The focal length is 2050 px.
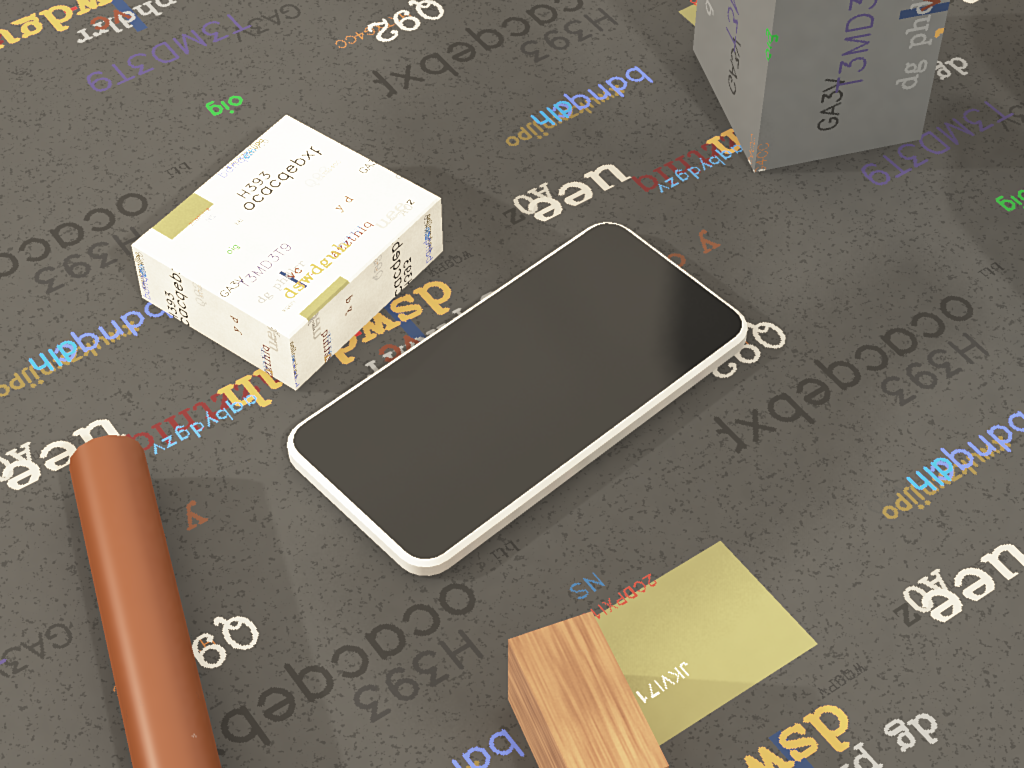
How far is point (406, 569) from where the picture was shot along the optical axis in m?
0.666

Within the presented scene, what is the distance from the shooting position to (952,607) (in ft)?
2.161

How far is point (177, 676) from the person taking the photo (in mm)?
614

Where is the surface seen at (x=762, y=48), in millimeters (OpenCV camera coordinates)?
(91, -122, 745)

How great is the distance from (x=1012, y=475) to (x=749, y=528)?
3.66 inches

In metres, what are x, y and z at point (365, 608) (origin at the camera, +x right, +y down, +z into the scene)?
(-0.047, 0.072, 0.658)

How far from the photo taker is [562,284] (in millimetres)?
737

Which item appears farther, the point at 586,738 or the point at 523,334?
the point at 523,334

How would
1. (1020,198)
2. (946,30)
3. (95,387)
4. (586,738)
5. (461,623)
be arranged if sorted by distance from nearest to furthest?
(586,738), (461,623), (95,387), (1020,198), (946,30)

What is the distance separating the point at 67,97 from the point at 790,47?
0.286 meters

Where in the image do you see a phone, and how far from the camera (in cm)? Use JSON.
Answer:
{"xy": [514, 396], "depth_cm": 70.4}

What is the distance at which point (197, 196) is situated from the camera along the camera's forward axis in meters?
0.736

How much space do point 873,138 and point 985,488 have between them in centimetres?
16.4

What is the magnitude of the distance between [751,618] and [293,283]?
195mm

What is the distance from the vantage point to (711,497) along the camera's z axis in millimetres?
687

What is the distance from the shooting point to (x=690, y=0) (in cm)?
85.1

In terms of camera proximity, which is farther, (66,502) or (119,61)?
(119,61)

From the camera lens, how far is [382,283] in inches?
28.77
